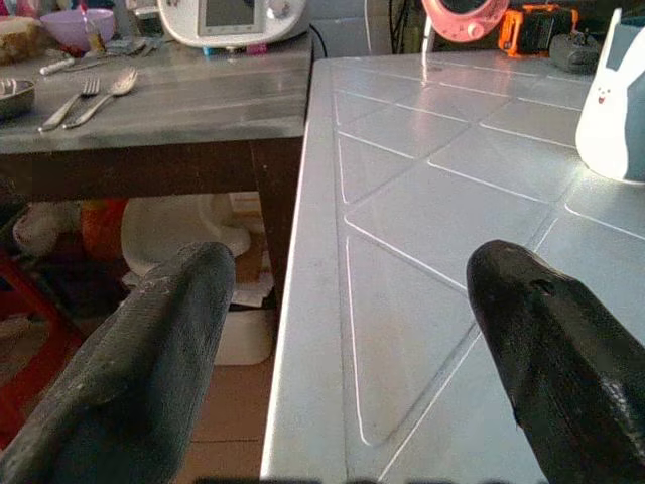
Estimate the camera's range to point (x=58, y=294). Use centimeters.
Approximately 115.3 cm.
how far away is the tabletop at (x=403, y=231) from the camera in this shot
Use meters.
0.240 m.
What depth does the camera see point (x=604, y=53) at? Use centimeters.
It's about 26.0 cm away.
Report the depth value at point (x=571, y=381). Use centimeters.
Estimated at 6.4 cm.
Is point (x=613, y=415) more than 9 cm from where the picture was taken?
No
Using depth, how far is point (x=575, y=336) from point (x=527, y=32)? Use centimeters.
They're about 66.8 cm apart.
